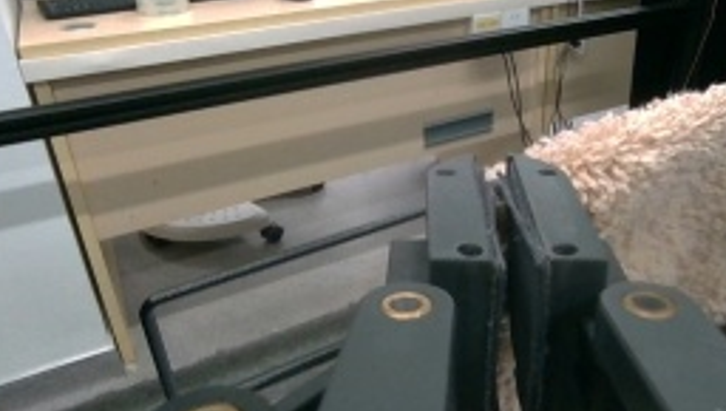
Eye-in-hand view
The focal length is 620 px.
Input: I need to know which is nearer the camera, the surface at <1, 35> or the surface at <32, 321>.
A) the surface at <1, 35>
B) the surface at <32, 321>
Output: A
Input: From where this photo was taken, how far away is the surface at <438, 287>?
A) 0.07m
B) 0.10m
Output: A
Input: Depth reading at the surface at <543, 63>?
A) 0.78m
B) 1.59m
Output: B
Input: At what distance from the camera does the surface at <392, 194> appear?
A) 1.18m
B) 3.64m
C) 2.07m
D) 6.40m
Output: C
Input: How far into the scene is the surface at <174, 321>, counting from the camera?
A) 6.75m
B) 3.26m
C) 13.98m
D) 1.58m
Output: D
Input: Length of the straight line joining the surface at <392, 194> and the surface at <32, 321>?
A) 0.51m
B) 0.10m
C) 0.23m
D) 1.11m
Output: D
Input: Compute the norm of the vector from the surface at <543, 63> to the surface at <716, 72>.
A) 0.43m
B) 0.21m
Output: A
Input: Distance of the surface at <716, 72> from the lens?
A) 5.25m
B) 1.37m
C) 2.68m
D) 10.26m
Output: B
